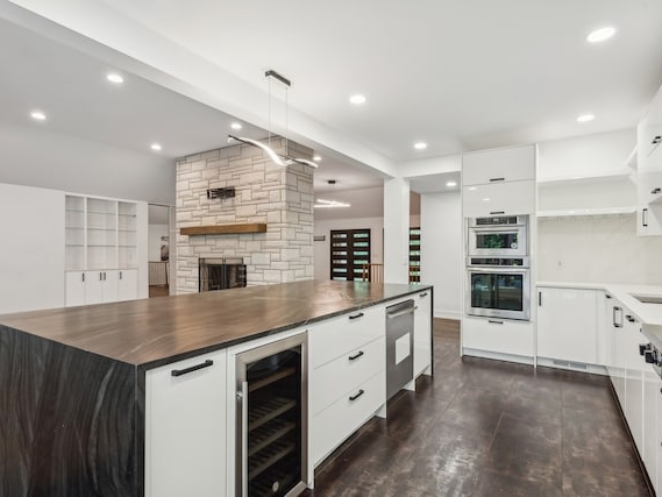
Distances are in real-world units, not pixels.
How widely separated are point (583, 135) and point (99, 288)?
7828 millimetres

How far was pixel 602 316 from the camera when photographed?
11.0ft

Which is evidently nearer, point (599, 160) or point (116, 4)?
point (116, 4)

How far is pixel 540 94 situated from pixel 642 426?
2617mm

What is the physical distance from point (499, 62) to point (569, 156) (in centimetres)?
220

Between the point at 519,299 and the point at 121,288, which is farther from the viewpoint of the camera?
the point at 121,288

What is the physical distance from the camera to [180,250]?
5.81 metres

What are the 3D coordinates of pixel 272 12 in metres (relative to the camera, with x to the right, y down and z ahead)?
(-0.34, -1.40, 2.11)

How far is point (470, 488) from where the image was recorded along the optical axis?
1.78m

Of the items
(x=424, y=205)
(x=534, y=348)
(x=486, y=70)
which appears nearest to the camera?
(x=486, y=70)

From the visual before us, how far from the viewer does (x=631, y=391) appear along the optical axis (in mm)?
2104

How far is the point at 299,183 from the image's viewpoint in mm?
4817

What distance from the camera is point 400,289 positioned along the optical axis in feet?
10.1

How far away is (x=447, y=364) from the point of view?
3.77 metres

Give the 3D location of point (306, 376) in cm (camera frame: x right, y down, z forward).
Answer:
(-12, 61, 170)

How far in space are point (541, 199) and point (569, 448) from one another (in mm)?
2921

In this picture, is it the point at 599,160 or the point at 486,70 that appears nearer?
the point at 486,70

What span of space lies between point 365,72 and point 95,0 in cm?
176

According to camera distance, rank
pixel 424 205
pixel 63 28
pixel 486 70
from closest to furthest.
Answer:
1. pixel 63 28
2. pixel 486 70
3. pixel 424 205

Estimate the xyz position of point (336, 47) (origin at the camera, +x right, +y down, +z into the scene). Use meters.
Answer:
(0.04, -1.39, 2.44)

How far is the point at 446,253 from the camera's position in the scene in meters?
6.53

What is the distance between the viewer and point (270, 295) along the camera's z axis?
8.64ft

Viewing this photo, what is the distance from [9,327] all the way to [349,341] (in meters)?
1.56
